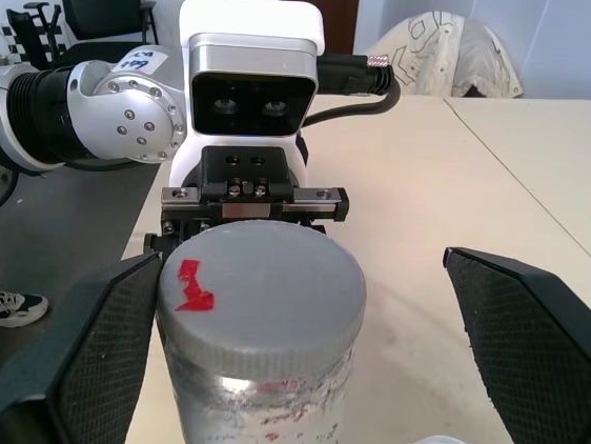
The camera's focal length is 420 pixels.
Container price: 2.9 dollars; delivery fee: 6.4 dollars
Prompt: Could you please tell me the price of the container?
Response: The container's price is 2.9 dollars.

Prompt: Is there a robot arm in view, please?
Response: Yes, there is.

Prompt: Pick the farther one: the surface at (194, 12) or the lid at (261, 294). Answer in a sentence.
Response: Between the surface at (194, 12) and the lid at (261, 294), the greater distance from the camera belongs to the surface at (194, 12).

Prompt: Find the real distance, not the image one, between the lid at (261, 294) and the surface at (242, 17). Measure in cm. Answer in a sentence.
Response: A string stretched from the lid at (261, 294) to the surface at (242, 17) would measure 8.9 centimetres.

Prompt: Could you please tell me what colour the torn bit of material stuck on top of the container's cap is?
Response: The torn bit on top of the cap is red.

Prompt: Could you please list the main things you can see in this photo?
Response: I can see a capped container, a white and black robot arm, gripper fingers, a pale tabletop, a black chair and part of a shoe.

